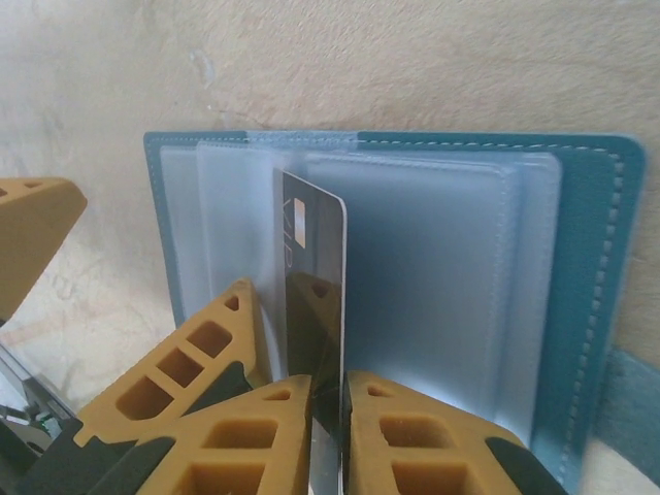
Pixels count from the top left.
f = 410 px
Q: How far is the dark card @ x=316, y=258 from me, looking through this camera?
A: 9.9 centimeters
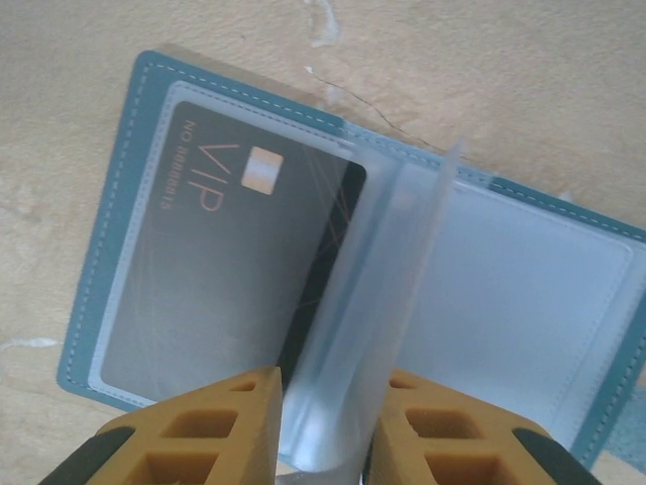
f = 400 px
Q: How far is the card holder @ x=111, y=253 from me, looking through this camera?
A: 11.9 centimeters
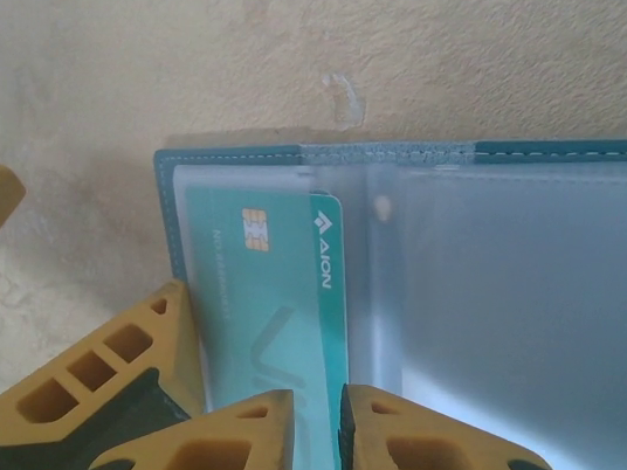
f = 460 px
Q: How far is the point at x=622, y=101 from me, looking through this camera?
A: 7.9 centimeters
